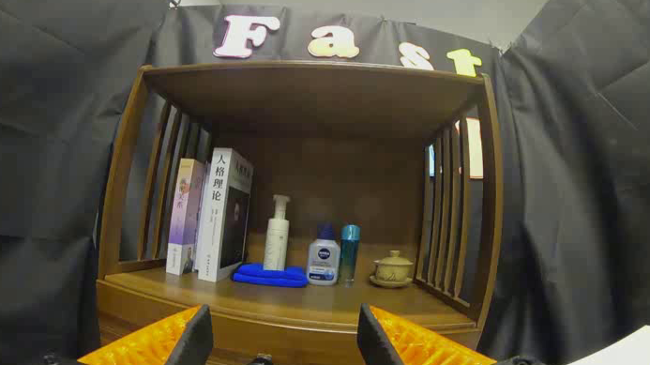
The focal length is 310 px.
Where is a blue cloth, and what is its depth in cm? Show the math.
Pixel: (251, 275)
Opposite edges: (235, 272), (306, 277)
Size in pixels = sqrt((306 - 235)^2 + (277 - 272)^2) = 71 px
Actual size ≈ 13.0 cm
Depth = focal length * actual size / size in pixels = 310 * 13.0 / 71 = 56.8 cm
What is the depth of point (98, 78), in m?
0.938
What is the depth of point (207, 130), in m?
0.751
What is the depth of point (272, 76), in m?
0.449
